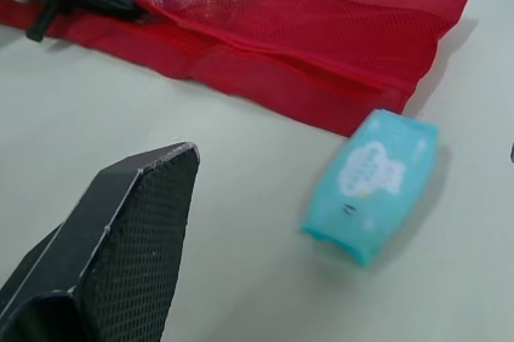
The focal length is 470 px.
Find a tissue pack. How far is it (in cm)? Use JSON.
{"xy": [371, 184], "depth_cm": 25.0}
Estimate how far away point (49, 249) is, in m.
0.061
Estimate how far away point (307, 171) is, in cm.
28.8
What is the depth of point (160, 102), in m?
0.346
